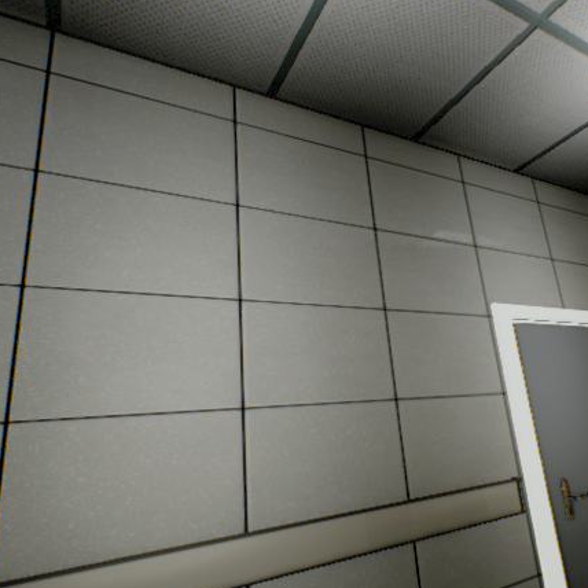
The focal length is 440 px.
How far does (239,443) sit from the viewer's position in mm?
1869

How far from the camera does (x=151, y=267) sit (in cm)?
196

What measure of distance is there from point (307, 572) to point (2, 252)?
172cm

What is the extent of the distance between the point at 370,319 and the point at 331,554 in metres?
1.11

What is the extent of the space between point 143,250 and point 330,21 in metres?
1.34

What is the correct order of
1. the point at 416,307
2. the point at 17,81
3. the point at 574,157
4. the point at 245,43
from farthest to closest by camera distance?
the point at 574,157 → the point at 416,307 → the point at 245,43 → the point at 17,81

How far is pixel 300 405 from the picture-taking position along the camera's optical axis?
2020 millimetres

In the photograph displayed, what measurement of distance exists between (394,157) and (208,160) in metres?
1.22

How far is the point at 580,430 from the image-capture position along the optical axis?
270cm

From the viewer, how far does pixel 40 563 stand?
59.7 inches

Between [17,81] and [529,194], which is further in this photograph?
[529,194]

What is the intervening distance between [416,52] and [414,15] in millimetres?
218

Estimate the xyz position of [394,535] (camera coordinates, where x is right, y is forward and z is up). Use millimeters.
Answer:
(469, 1950, -1101)

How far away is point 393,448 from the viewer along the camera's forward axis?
2140 millimetres

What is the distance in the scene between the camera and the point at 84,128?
2031 mm

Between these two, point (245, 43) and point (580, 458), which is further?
point (580, 458)

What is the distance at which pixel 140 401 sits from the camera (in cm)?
178

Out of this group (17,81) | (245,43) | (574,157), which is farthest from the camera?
(574,157)

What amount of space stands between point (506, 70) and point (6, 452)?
2.84 metres

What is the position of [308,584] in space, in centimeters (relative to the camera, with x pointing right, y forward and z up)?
(7, 180, -120)

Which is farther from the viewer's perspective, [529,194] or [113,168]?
[529,194]

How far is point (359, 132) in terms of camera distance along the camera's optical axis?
2.72m

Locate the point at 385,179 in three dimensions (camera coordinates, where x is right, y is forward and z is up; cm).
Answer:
(58, 269, 71)
